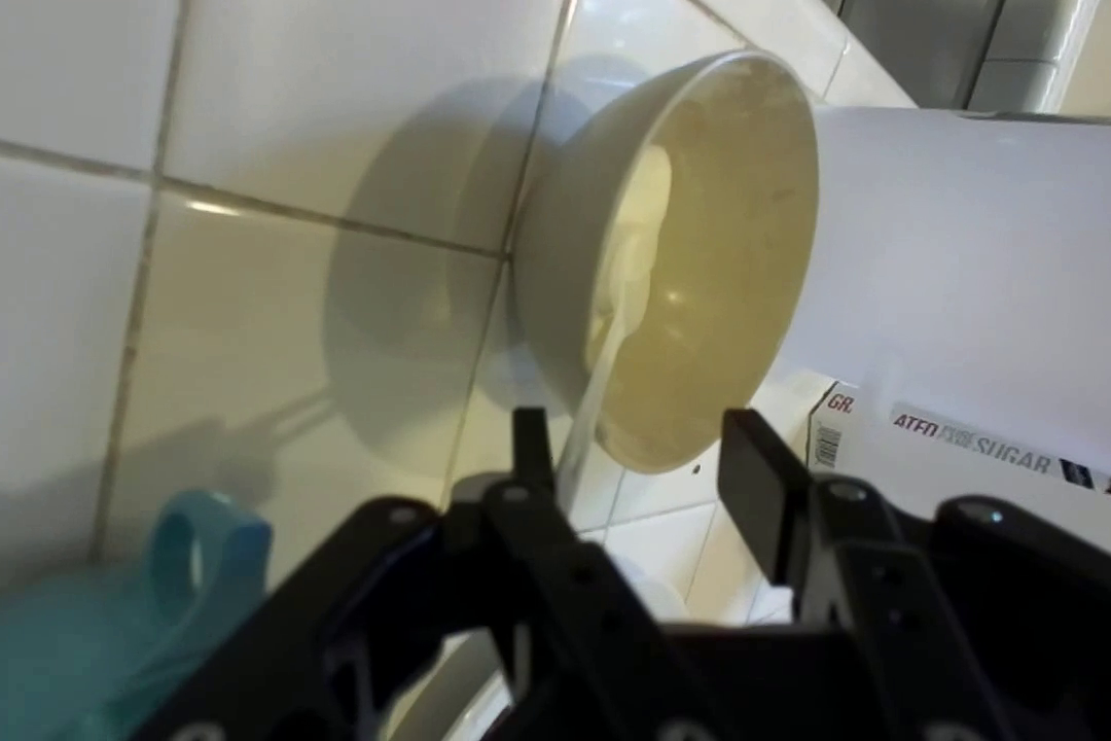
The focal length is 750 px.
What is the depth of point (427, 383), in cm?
23.7
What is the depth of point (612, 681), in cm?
7.6
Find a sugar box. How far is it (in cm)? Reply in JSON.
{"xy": [955, 463], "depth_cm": 25.7}
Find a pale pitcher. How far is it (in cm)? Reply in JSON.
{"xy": [49, 645], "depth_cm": 13.5}
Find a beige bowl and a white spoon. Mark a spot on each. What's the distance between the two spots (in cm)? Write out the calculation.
Beige bowl: at (564, 236), depth ~ 19.4 cm
White spoon: at (628, 292), depth ~ 26.8 cm
Gap in the image plane ~ 2.9 cm
Depth gap = 26.8 - 19.4 = 7.4 cm
Total distance = sqrt(gap in the image plane**2 + depth gap**2) = sqrt(2.9**2 + 7.4**2) = 7.9 cm
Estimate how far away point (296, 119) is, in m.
0.178
